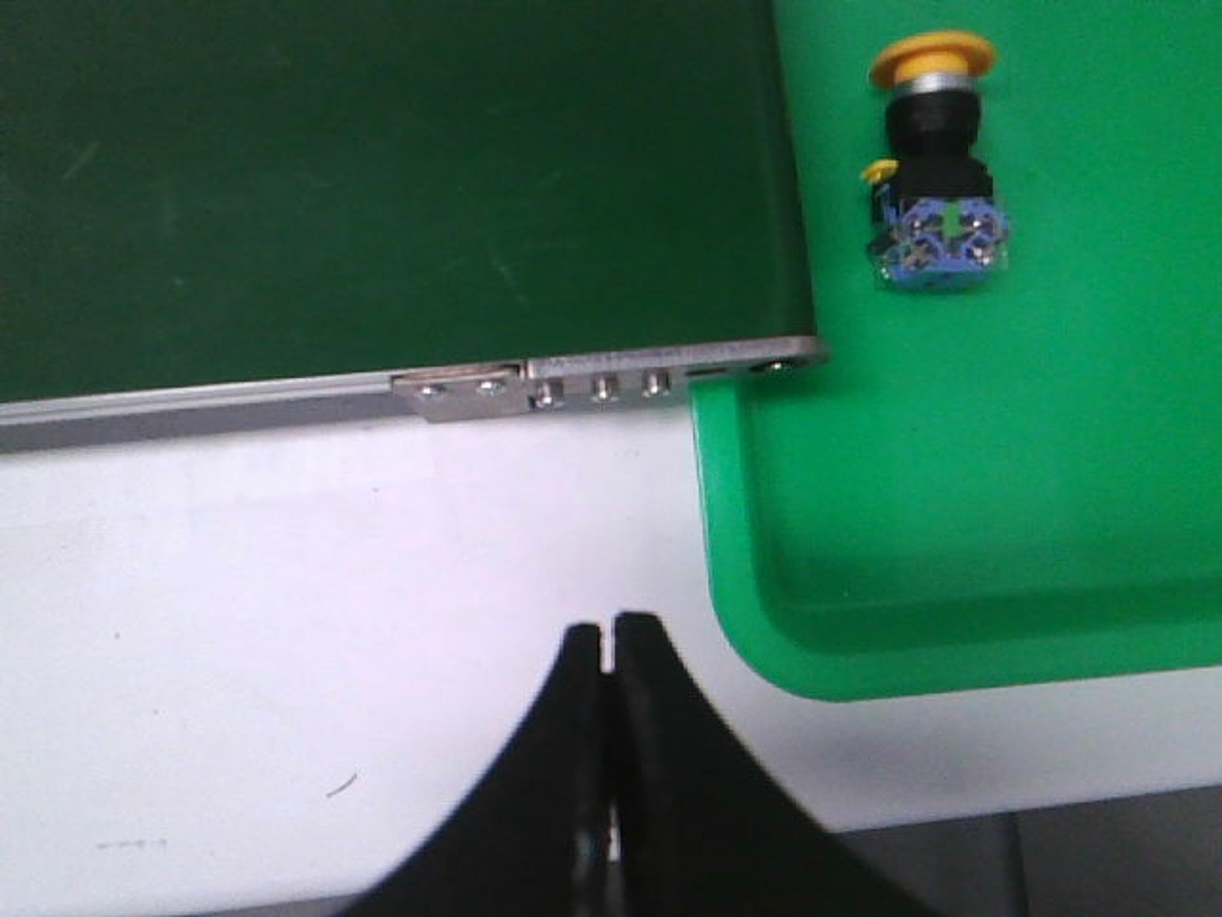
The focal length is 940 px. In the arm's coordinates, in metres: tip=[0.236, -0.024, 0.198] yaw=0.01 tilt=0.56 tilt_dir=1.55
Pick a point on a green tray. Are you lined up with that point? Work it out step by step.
Green tray: pixel (978, 501)
Spot straight below the gripper: (616, 655)
Error right in the image: about 0.118 m
Error up in the image: about 0.046 m
Image right, in the arm's axes = (cos(yaw), sin(yaw)) = (cos(0.01), sin(0.01)) = (1.000, 0.010)
Image up, in the arm's axes = (-sin(yaw), cos(yaw)) = (-0.010, 1.000)
Move = error right * image right + error up * image up = 0.118 * (1.000, 0.010) + 0.046 * (-0.010, 1.000) = (0.118, 0.047) m
Target = tip + move = (0.236, -0.024) + (0.118, 0.047) = (0.354, 0.023) m
Distance to move = sqrt(0.118^2 + 0.047^2) = 0.127 m
Lined up (within 0.02 m)? 0.127 >= 0.02, so no
